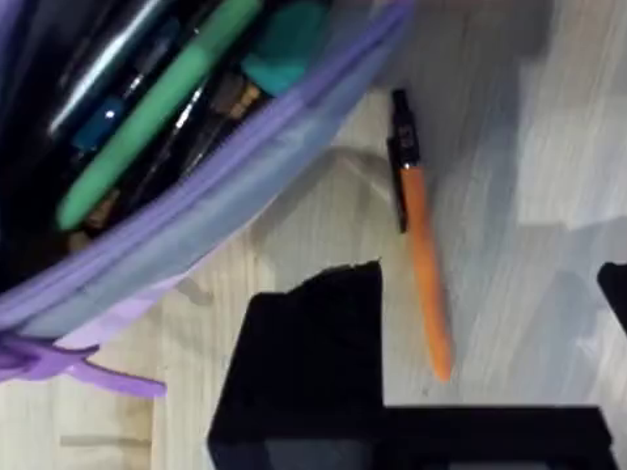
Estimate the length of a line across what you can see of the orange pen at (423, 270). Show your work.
Physical span ≈ 14.5 cm
Opposite edges: (392, 91), (443, 380)
Apparent span = √((443 - 392)² + (380 - 91)²) = 293 px
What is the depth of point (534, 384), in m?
0.259
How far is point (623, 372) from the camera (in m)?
0.260
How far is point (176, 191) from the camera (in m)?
0.124
